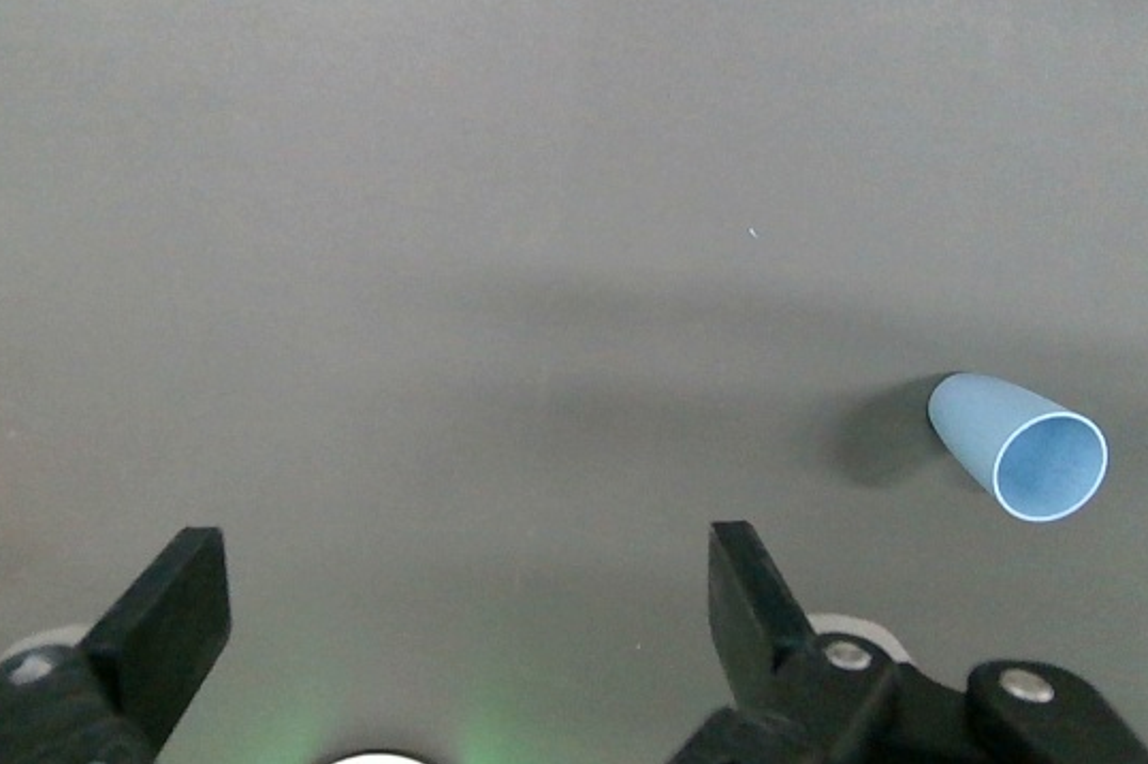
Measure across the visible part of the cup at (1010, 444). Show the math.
True size ≈ 7.2 cm
Opposite edges: (976, 479), (1053, 402)
Size in pixels = √((1053 - 976)² + (479 - 402)²) = 109 px
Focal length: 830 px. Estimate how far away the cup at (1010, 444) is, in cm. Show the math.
Depth = focal length · true size / size in pixels = 830 · 7.2 / 109 = 54.8 cm
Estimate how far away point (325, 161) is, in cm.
56.0
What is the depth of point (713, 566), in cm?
14.8
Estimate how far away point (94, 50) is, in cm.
53.3
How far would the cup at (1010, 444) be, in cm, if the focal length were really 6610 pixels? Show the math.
Depth = focal length · true size / size in pixels = 6610 · 7.2 / 109 = 436.6 cm
